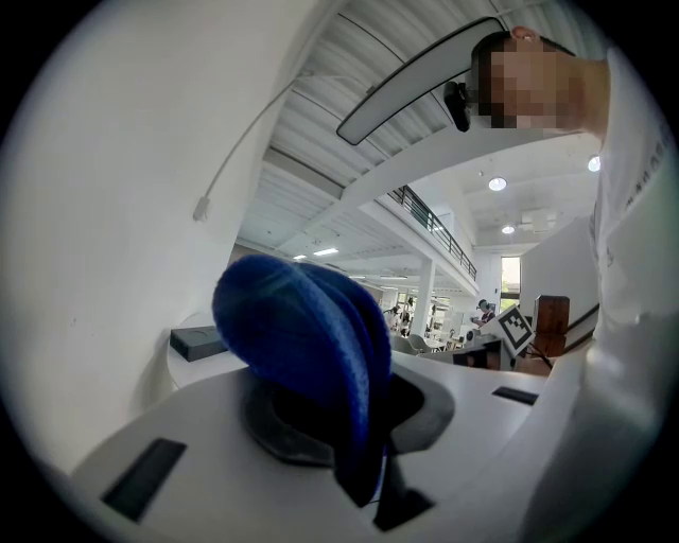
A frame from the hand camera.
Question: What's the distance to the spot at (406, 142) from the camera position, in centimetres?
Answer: 117.3 centimetres

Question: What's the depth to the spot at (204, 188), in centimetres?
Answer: 49.9 centimetres

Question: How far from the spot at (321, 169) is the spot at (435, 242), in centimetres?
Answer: 270.9 centimetres

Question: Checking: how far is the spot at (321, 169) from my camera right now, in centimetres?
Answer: 177.6 centimetres

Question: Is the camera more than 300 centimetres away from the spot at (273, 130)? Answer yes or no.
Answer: No

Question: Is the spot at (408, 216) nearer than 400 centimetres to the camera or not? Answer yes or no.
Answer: Yes

